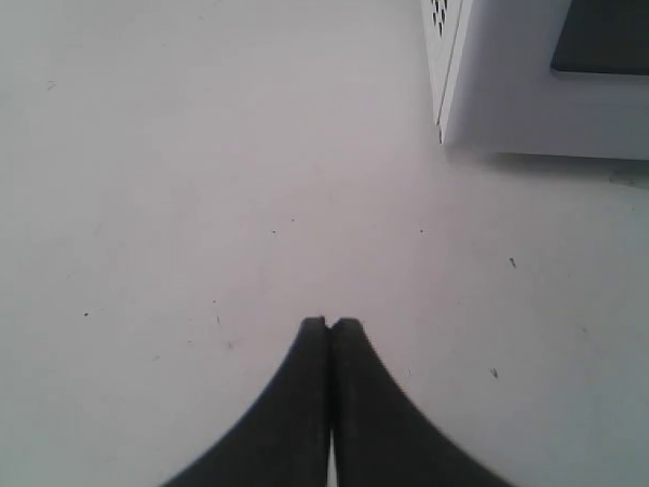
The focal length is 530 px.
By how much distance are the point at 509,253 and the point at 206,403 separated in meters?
0.186

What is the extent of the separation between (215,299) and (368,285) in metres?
0.084

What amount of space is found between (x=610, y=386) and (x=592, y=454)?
38 millimetres

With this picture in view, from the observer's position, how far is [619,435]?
9.33 inches

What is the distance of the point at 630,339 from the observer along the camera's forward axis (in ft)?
0.892

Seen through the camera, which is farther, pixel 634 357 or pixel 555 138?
pixel 555 138

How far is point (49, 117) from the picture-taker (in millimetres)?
405

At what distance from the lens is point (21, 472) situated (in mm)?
227

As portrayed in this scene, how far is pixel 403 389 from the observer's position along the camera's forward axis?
25.2 cm

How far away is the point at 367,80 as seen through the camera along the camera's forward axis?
17.52 inches

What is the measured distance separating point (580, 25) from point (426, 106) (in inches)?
5.89

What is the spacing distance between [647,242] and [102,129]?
0.374 metres

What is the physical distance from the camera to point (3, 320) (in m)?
0.278

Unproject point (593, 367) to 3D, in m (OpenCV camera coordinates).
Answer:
(0.129, 0.059, 0.261)

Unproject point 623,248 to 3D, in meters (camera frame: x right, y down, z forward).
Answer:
(0.173, 0.003, 0.312)

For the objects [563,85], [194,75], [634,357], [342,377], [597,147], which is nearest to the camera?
[342,377]

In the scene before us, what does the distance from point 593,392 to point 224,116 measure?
30.6cm

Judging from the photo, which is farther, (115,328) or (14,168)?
(14,168)

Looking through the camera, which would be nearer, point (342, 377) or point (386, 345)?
point (342, 377)

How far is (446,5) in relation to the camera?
0.359 meters

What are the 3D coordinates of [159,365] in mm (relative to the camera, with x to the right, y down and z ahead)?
(-79, 58, 260)

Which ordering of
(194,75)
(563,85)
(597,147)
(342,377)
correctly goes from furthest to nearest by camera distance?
1. (194,75)
2. (597,147)
3. (563,85)
4. (342,377)

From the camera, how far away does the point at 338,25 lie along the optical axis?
1.686 ft
